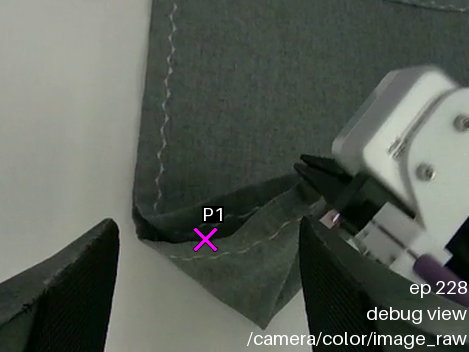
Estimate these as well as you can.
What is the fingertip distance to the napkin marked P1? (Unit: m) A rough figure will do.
0.25

